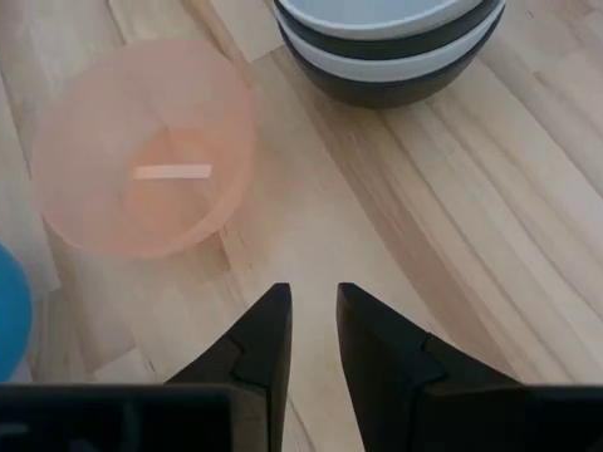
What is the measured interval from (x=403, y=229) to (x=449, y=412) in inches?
10.18

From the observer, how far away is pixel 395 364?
7.1 cm

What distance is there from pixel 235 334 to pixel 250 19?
38.3 centimetres

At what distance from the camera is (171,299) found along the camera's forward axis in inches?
12.42

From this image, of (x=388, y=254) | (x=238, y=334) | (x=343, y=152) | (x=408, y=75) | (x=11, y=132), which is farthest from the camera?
(x=11, y=132)

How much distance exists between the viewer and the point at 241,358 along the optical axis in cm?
6.5

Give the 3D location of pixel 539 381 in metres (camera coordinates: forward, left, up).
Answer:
(0.265, -0.151, -0.099)

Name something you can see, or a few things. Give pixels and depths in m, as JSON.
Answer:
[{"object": "pink bowl", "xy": [140, 145], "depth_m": 0.363}]

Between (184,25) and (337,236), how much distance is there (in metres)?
0.265

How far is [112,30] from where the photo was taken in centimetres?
41.2

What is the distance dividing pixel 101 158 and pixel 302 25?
0.687 feet

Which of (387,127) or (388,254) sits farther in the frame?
(387,127)

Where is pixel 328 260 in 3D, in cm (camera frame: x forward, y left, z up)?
(30.8, -2.0, -2.6)

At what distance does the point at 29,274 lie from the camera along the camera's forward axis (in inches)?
13.42

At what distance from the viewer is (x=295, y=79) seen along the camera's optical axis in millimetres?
360

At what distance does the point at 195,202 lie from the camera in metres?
0.338

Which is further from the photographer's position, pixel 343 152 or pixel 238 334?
pixel 343 152

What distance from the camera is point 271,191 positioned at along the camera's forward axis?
0.331m
